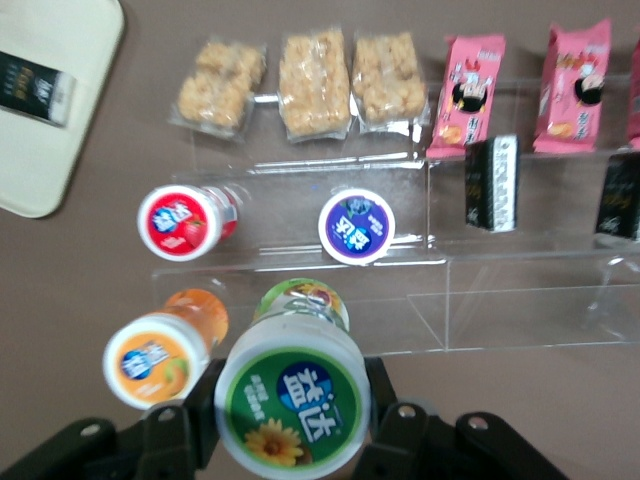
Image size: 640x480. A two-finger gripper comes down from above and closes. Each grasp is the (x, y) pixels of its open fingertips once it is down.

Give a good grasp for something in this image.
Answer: [[486, 132], [493, 235]]

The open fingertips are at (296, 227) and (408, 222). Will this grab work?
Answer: Yes

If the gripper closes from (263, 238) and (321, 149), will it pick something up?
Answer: No

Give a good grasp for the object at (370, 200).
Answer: [[315, 257], [389, 191]]

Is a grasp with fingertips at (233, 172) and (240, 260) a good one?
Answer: No

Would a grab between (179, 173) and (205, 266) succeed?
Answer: Yes

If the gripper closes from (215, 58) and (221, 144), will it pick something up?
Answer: No

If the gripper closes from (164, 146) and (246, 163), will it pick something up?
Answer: No

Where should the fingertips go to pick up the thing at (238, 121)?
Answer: [[183, 71], [257, 116]]

